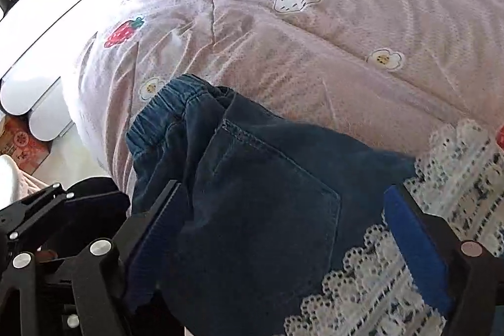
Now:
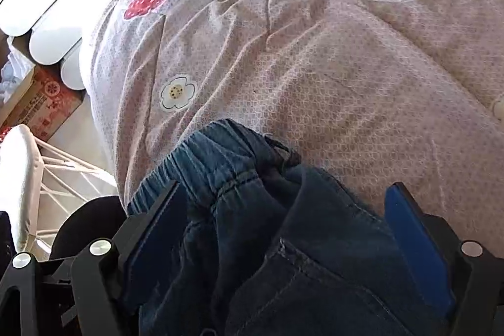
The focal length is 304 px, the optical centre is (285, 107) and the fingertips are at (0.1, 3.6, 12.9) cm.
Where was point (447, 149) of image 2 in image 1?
[334, 86]
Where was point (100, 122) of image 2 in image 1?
[89, 122]
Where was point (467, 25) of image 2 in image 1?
[348, 17]
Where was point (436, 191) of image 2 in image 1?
[328, 108]
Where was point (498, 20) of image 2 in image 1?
[372, 10]
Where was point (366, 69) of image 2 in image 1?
[279, 52]
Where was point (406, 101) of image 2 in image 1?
[305, 65]
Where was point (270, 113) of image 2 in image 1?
[217, 82]
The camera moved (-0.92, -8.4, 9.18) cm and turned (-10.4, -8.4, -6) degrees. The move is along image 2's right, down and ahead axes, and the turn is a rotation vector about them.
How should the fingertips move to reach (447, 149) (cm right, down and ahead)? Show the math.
In image 1: (334, 86)
Lens distortion: large, but it mostly cancels out here
Without the rotation = (334, 86) rotated by (10.4, 8.4, 6) degrees = (388, 36)
Disparity in y = 36 - 149 = -113 px
Pixels from centre = 36 - 107 = -71 px
Depth = (focal length · move down - pixels from centre · move ahead) / disparity = (304 · (-8.4) - (-71) · 9.18) / (-113) = (-2553.6 - (-651.78)) / (-113) = -1901.82 / (-113) = 16.8 cm
Right of the camera ≈ 10.0 cm
Down from the camera ≈ 2.6 cm
Offset = (right, down, depth) - fingertips = (10.0, 2.6, 16.8) - (0.1, 3.6, 12.9) = (9.9, -1.0, 3.9) cm
Would closing now pinch that exact spot? no
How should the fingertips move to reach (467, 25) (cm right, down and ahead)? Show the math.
In image 1: (348, 17)
Lens distortion: too large to triangulate
Depth ≈ 19.2 cm
Right of the camera ≈ 13.5 cm
Down from the camera ≈ -6.2 cm
Offset = (right, down, depth) - fingertips = (13.5, -6.2, 19.2) - (0.1, 3.6, 12.9) = (13.4, -9.8, 6.3) cm
Would closing now pinch that exact spot? no
